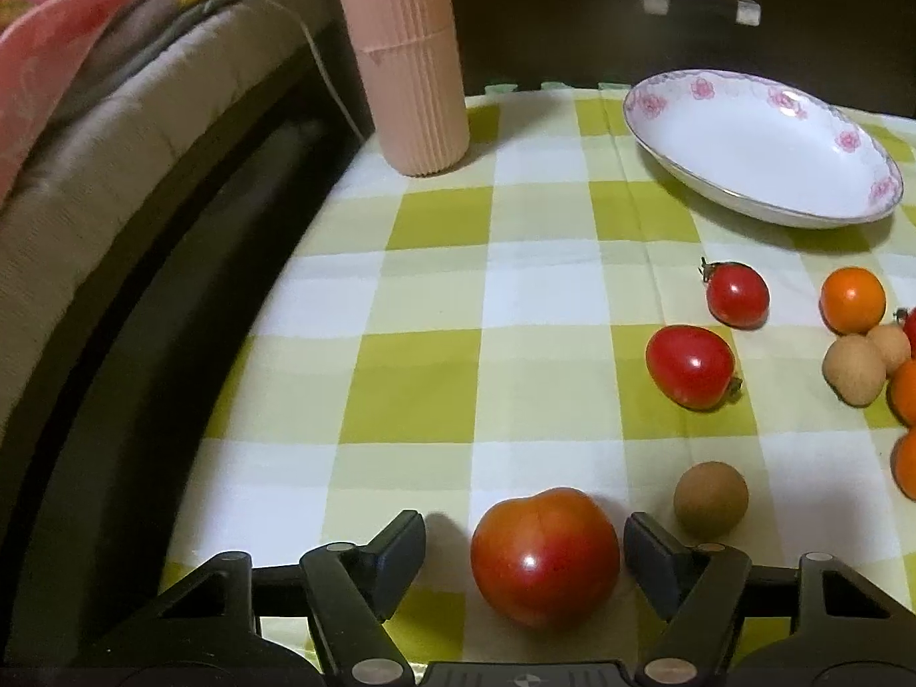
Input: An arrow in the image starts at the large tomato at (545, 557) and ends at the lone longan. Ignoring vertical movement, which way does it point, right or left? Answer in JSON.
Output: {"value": "right"}
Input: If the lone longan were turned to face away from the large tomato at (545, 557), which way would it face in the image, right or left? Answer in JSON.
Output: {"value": "right"}
